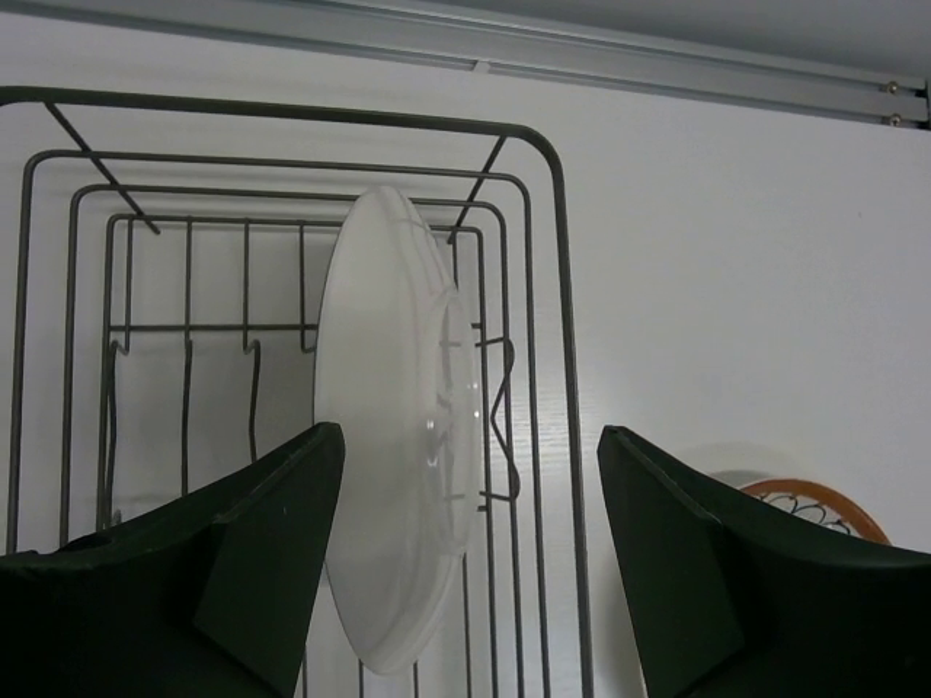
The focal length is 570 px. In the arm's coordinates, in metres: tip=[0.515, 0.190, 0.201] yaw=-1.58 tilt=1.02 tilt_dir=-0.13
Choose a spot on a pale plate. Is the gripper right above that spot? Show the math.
Pale plate: at (396, 345)
Spot straight below the gripper: (403, 443)
Error right in the picture ≈ -0.017 m
Error up in the picture ≈ 0.028 m
Picture right, in the arm's axes = (cos(yaw), sin(yaw)) = (cos(-1.58), sin(-1.58)) = (-0.009, -1.000)
Picture up, in the arm's axes = (-sin(yaw), cos(yaw)) = (1.000, -0.009)
Move = error right × picture right + error up × picture up = -0.017 × (-0.009, -1.000) + 0.028 × (1.000, -0.009) = (0.028, 0.017) m
Target = tip + move = (0.515, 0.190) + (0.028, 0.017) = (0.543, 0.207) m
Length of the move = √(0.028² + 0.017²) = 0.033 m
Lined up (within 0.02 m)? 0.033 ≥ 0.02, so no
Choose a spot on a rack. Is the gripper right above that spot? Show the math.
Rack: at (131, 221)
Spot straight below the gripper: (403, 443)
Error right in the picture ≈ -0.159 m
Error up in the picture ≈ 0.126 m
Picture right, in the arm's axes = (cos(yaw), sin(yaw)) = (cos(-1.58), sin(-1.58)) = (-0.009, -1.000)
Picture up, in the arm's axes = (-sin(yaw), cos(yaw)) = (1.000, -0.009)
Move = error right × picture right + error up × picture up = -0.159 × (-0.009, -1.000) + 0.126 × (1.000, -0.009) = (0.127, 0.158) m
Target = tip + move = (0.515, 0.190) + (0.127, 0.158) = (0.642, 0.348) m
Length of the move = √(0.127² + 0.158²) = 0.203 m
Lined up (within 0.02 m)? 0.203 ≥ 0.02, so no
